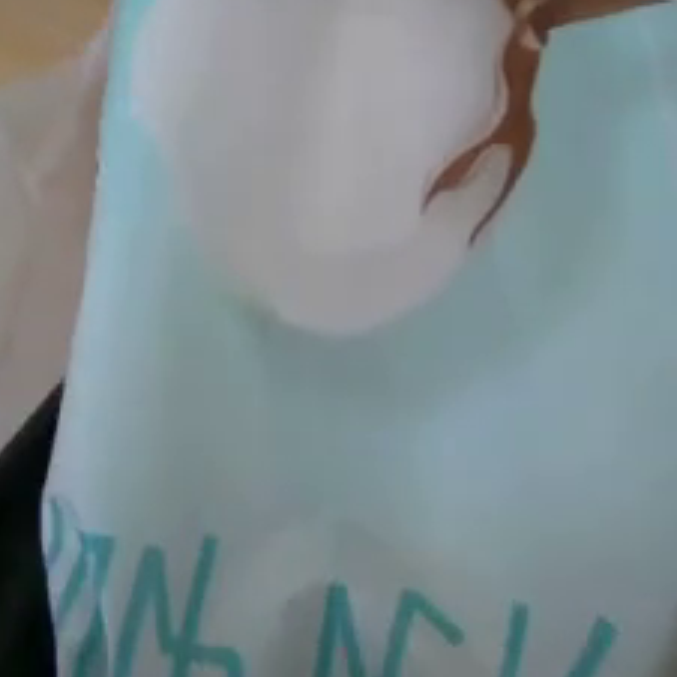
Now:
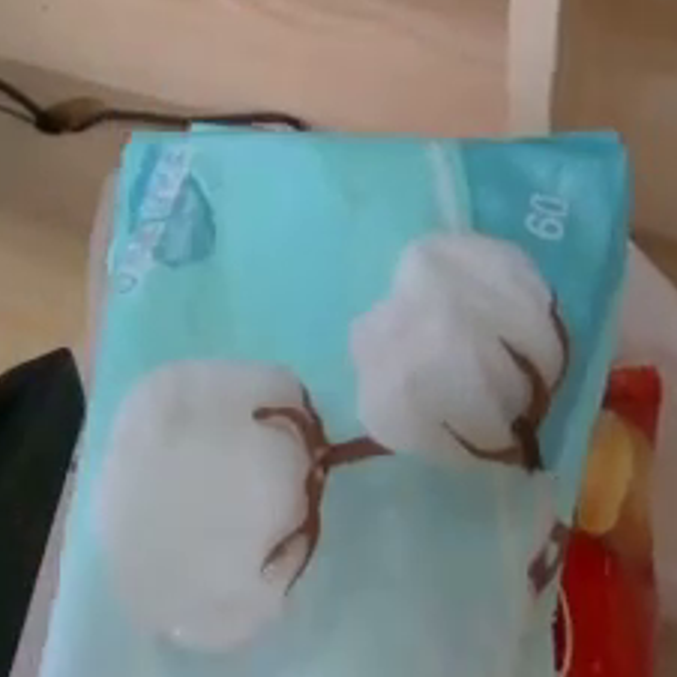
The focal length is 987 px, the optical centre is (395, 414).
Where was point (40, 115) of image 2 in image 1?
out of view
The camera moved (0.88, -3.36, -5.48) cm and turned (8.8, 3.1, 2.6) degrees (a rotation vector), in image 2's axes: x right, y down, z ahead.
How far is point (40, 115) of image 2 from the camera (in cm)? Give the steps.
In image 1: out of view, so can't triangulate
Depth ≈ 61.0 cm
